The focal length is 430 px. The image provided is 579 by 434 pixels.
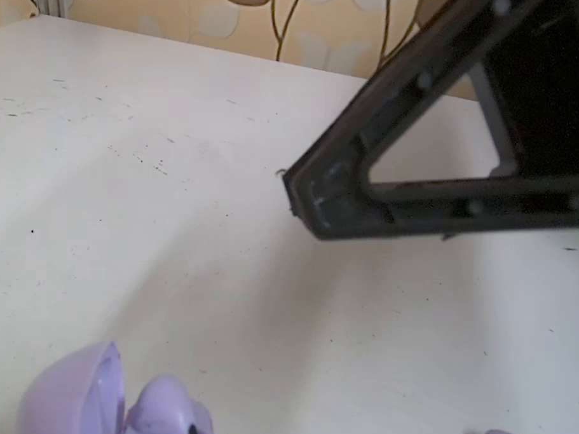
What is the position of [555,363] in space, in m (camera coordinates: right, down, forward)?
(0.129, 0.072, 0.262)

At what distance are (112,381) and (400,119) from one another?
0.283 ft

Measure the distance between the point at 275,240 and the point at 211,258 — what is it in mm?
48

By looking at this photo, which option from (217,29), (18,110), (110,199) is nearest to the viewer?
(110,199)

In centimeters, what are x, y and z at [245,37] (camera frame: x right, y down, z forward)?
(-7.4, -25.3, 67.6)

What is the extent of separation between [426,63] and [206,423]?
87 millimetres

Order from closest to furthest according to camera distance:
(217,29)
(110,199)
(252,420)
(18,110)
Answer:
(252,420)
(110,199)
(18,110)
(217,29)

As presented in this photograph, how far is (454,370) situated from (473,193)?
155 mm

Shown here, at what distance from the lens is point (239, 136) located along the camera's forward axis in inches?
15.96

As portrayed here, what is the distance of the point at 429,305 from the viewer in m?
0.27

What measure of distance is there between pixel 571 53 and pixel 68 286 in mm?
212

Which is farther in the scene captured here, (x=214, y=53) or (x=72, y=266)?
(x=214, y=53)

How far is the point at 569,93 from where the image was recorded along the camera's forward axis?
116mm

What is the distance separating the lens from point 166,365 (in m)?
0.19

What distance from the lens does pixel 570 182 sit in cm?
10.5

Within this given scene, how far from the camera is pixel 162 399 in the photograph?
89 mm

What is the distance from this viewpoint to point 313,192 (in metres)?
0.11

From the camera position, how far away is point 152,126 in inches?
15.28

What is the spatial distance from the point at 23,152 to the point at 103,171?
0.07 metres

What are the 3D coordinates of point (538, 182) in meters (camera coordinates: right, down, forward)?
(0.048, -0.006, 0.107)

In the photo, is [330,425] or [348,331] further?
[348,331]

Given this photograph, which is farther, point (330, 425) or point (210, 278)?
point (210, 278)

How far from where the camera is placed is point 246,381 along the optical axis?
0.20 m
